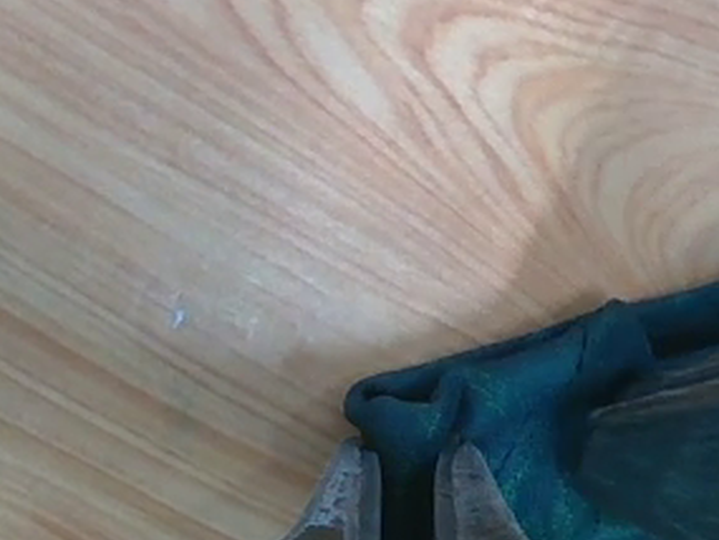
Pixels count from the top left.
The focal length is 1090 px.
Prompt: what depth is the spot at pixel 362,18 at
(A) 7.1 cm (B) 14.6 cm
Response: B

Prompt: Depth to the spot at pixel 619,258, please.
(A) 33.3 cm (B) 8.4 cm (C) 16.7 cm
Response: C

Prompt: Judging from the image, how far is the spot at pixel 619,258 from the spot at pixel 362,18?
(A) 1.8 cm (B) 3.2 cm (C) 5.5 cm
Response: C

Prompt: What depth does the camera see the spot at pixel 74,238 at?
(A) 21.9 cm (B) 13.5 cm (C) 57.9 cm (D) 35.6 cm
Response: B

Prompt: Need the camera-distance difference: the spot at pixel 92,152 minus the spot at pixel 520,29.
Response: -2.1 cm

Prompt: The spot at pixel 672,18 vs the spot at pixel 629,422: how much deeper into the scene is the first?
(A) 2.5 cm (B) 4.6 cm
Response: A

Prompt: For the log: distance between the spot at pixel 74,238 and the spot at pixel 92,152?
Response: 1.1 cm

